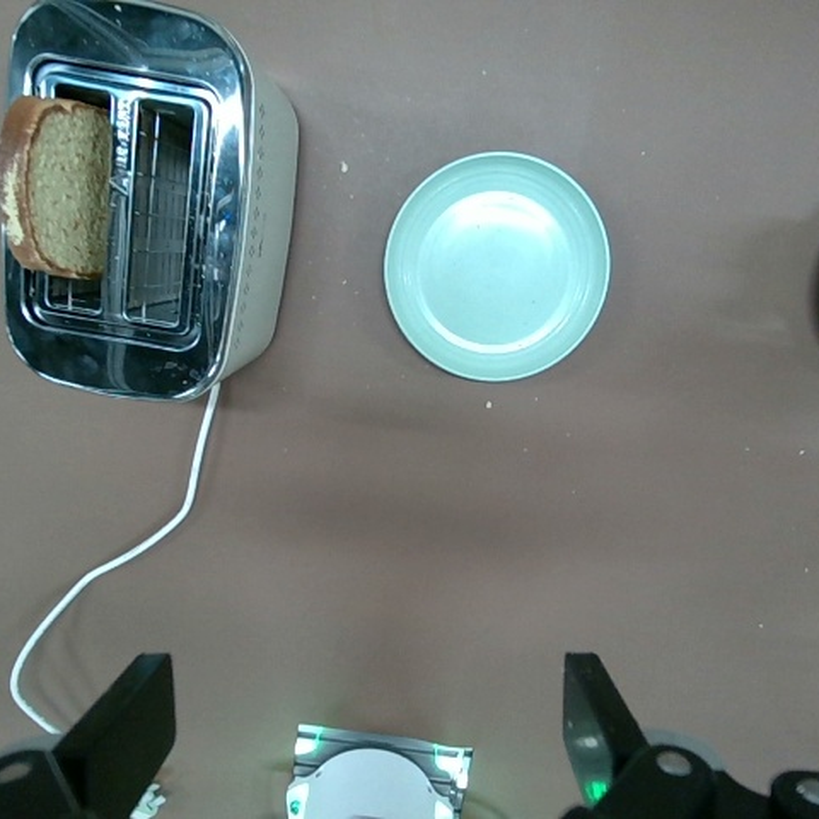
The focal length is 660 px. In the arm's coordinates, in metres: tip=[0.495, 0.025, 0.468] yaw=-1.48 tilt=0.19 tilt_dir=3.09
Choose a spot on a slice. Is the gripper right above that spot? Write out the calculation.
Slice: pixel (57, 140)
Going straight down, the gripper lands at: (414, 350)
Gap right in the picture ≈ -0.202 m
Gap up in the picture ≈ 0.161 m
Picture right, in the arm's axes = (cos(yaw), sin(yaw)) = (cos(-1.48), sin(-1.48)) = (0.091, -0.996)
Picture up, in the arm's axes = (-sin(yaw), cos(yaw)) = (0.996, 0.091)
Move = gap right × picture right + gap up × picture up = -0.202 × (0.091, -0.996) + 0.161 × (0.996, 0.091) = (0.142, 0.216) m
Goal = tip + move = (0.495, 0.025) + (0.142, 0.216) = (0.637, 0.241) m
Length of the move = √(0.142² + 0.216²) = 0.258 m
Lined up (within 0.02 m)? 0.258 ≥ 0.02, so no
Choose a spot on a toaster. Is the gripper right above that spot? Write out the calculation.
Toaster: pixel (181, 307)
Going straight down, the gripper lands at: (414, 350)
Gap right in the picture ≈ -0.148 m
Gap up in the picture ≈ 0.060 m
Picture right, in the arm's axes = (cos(yaw), sin(yaw)) = (cos(-1.48), sin(-1.48)) = (0.091, -0.996)
Picture up, in the arm's axes = (-sin(yaw), cos(yaw)) = (0.996, 0.091)
Move = gap right × picture right + gap up × picture up = -0.148 × (0.091, -0.996) + 0.060 × (0.996, 0.091) = (0.046, 0.153) m
Goal = tip + move = (0.495, 0.025) + (0.046, 0.153) = (0.541, 0.178) m
Length of the move = √(0.046² + 0.153²) = 0.160 m
Lined up (within 0.02 m)? 0.160 ≥ 0.02, so no
